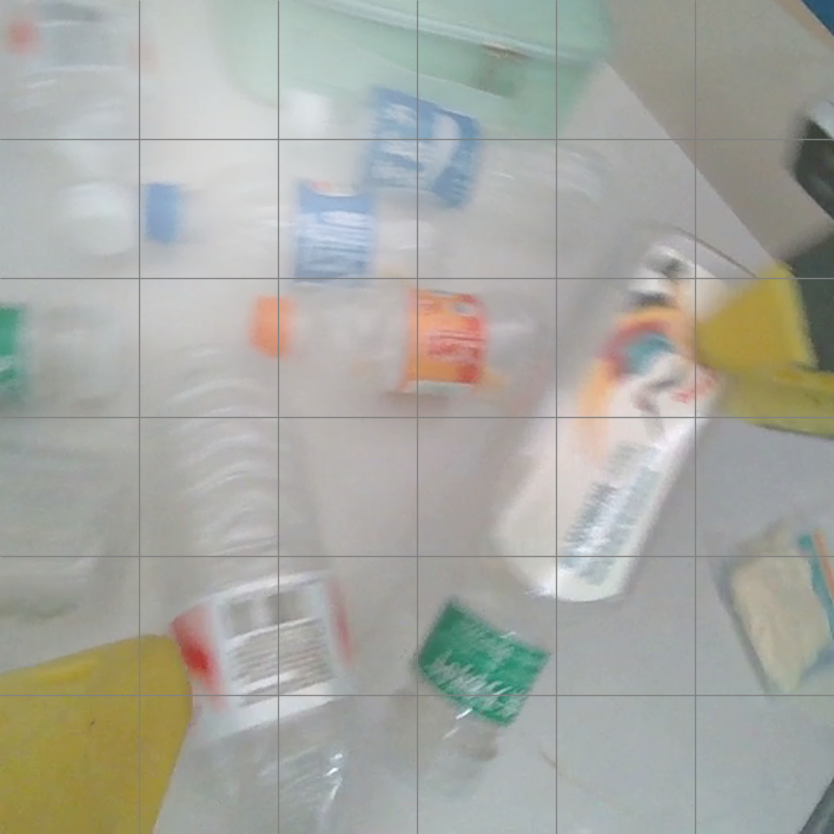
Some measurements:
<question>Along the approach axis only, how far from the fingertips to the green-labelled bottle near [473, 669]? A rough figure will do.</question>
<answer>About 98 mm</answer>
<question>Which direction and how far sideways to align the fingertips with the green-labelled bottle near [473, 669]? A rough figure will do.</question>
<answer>14 mm left</answer>
